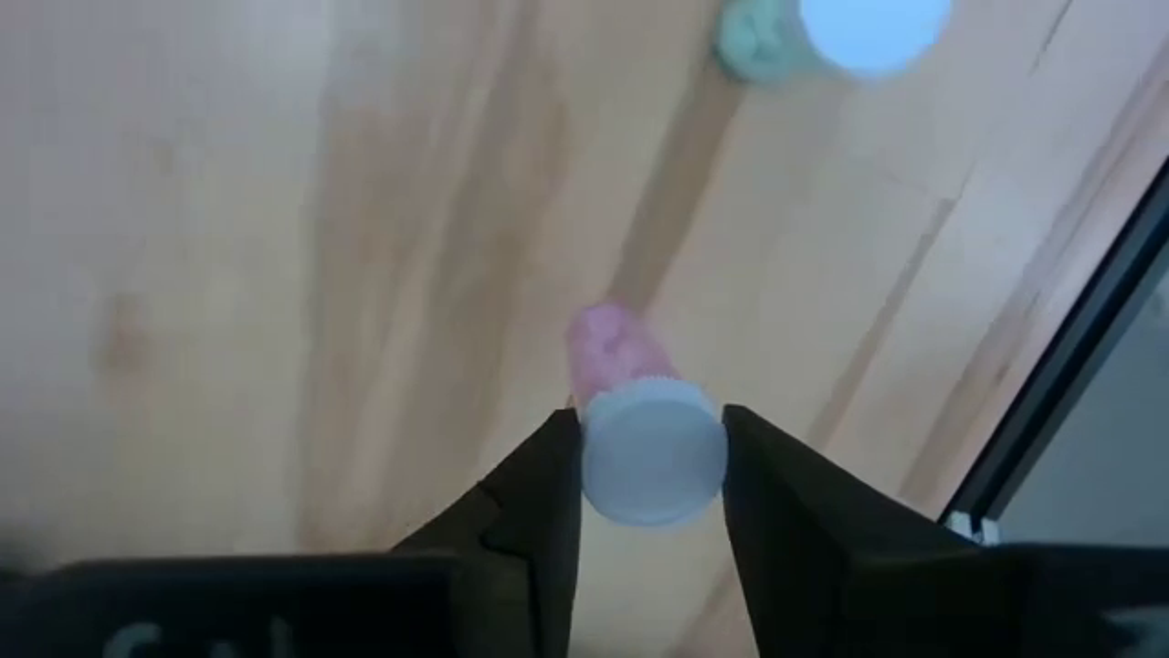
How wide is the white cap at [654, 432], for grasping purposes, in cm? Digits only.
2.3
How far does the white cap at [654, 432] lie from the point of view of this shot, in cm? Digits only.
9.4
